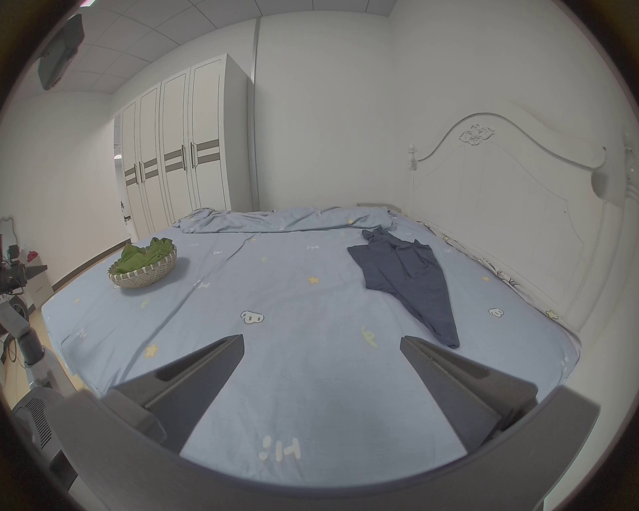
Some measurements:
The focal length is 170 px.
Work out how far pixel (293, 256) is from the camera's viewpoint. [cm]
approximately 62.4 centimeters
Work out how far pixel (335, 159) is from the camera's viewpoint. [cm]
approximately 166.1 centimeters
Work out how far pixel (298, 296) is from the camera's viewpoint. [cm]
approximately 41.6 centimeters
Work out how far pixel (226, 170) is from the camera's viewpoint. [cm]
approximately 128.3 centimeters
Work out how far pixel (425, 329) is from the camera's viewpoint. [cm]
approximately 29.9 centimeters
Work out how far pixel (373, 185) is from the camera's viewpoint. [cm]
approximately 175.1 centimeters
